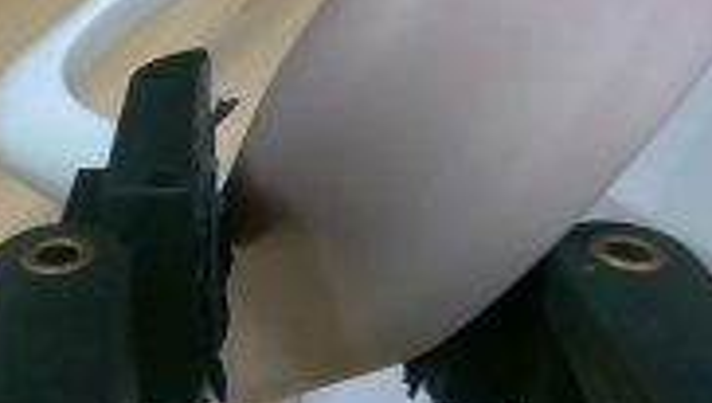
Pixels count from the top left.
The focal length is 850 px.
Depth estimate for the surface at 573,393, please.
Somewhere near 8.2 cm.

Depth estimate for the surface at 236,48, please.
Somewhere near 41.0 cm.

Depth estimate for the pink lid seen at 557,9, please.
Somewhere near 7.3 cm.

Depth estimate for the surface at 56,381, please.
Somewhere near 6.1 cm.

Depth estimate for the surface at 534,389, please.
Somewhere near 8.9 cm.

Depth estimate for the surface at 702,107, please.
Somewhere near 27.6 cm.

